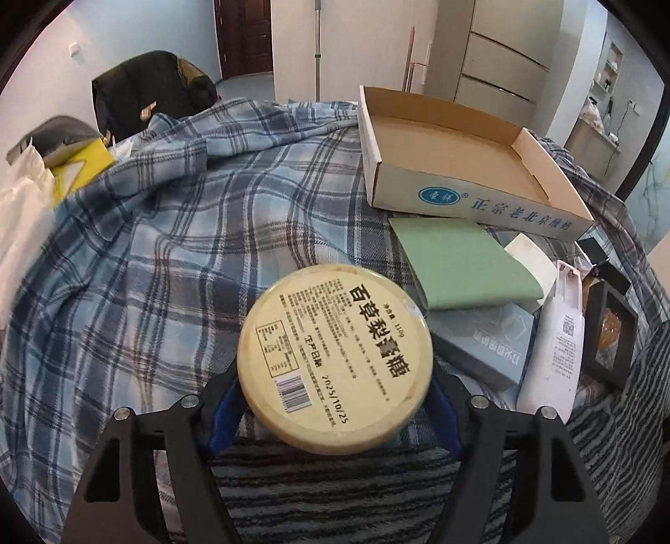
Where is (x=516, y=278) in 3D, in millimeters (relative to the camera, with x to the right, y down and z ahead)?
(96, -2, 112)

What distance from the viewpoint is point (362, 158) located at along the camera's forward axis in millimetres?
225

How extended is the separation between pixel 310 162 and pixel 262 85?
347.2 centimetres

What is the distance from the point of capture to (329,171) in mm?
211

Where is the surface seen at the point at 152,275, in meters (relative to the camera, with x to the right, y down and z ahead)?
(-0.117, -0.005, 0.135)

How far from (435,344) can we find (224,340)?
0.108 m

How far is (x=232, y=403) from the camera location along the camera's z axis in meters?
0.079

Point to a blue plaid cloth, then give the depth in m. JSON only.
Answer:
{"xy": [147, 251], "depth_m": 0.140}

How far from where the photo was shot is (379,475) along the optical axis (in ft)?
0.275

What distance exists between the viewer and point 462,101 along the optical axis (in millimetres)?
932

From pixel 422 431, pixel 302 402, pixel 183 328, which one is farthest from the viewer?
pixel 183 328

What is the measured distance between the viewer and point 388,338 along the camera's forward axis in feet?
0.275

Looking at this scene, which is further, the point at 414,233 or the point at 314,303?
the point at 414,233

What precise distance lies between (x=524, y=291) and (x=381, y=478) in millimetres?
110

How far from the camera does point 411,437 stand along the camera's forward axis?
0.105 meters

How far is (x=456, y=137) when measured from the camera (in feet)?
0.866

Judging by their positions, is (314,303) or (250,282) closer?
(314,303)

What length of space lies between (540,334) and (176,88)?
1470 millimetres
